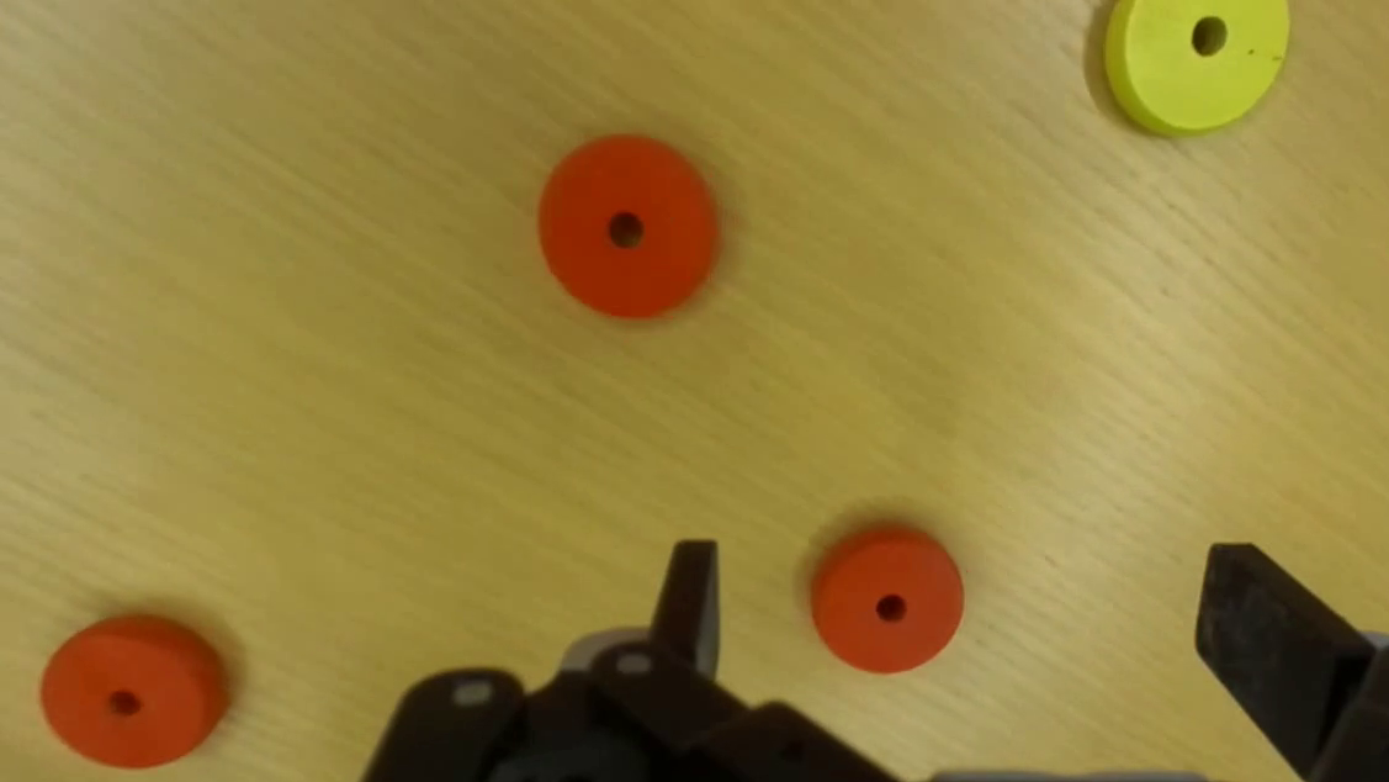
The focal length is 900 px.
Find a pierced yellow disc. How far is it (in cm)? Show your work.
Pixel: (1197, 51)
Opposite edges: (1106, 67), (1279, 67)
Span in pixels = 1279 − 1106 = 173 px
Physical span ≈ 3.6 cm
Distance from the camera = focal length × physical span / span in pixels = 900 × 3.6 / 173 = 18.7 cm
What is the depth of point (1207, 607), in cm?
15.8
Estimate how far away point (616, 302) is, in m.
0.193
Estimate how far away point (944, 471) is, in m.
0.220
